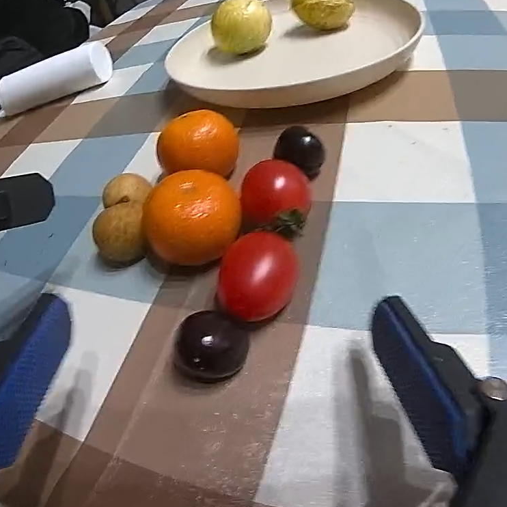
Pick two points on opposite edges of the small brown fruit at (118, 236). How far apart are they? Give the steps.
True size ≈ 2.7 cm
Edge pixels: (117, 203), (120, 263)
Size in the image = √((120 − 117)² + (263 − 203)²) = 60 px
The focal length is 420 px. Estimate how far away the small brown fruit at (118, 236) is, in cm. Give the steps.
Distance = focal length × true size ÷ size in the image = 420 × 2.7 ÷ 60 = 18.9 cm
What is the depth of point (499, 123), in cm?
19.1
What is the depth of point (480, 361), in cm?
11.0
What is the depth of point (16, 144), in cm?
35.5
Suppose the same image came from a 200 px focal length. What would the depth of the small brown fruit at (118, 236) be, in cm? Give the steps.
Distance = focal length × true size ÷ size in the image = 200 × 2.7 ÷ 60 = 9.0 cm
